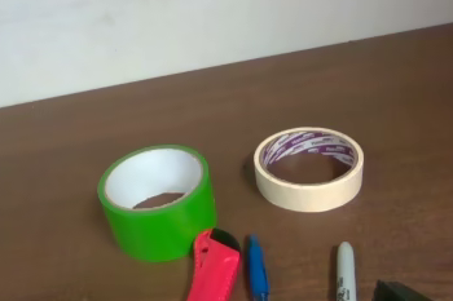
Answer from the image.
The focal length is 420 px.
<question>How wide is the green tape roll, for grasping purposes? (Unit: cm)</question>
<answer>8.1 cm.</answer>
